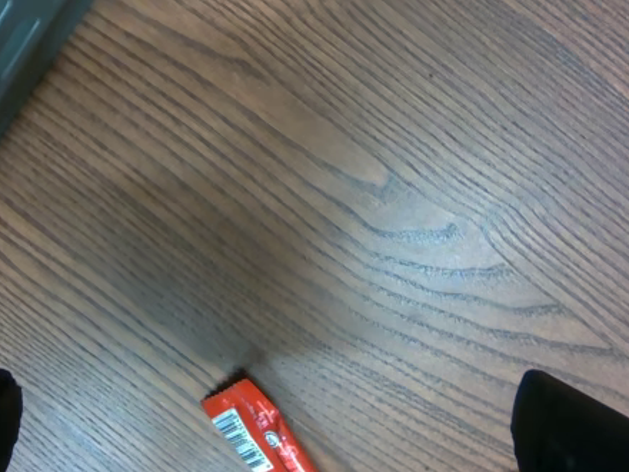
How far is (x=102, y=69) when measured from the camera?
0.207m

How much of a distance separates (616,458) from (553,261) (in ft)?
0.574

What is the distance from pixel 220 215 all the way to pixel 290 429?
0.111m

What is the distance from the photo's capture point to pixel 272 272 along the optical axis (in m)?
0.222

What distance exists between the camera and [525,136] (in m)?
0.226

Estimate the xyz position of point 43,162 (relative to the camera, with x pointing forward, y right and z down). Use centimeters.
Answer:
(20.8, -12.9, -3.5)

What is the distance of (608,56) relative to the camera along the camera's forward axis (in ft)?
0.739

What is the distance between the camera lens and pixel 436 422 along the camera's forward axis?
0.235 meters

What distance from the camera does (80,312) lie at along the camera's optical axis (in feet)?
0.708

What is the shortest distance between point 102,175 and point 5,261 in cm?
6.5

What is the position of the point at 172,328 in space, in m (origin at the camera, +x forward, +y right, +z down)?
(0.220, -0.069, 0.045)

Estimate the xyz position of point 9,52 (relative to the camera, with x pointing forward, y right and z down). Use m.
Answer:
(0.163, -0.116, -0.070)

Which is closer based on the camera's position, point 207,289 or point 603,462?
point 603,462

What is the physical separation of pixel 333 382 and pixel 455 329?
0.064 m

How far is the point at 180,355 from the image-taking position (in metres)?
0.222

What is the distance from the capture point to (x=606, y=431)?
7.5 cm

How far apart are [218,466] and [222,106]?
0.177 meters

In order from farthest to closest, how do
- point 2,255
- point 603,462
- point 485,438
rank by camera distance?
point 485,438, point 2,255, point 603,462

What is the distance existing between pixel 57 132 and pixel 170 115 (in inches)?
2.17

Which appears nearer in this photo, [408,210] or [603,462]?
[603,462]

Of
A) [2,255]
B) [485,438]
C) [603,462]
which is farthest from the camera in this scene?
[485,438]

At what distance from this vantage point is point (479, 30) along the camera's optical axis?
220 millimetres

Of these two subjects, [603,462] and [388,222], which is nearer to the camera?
[603,462]
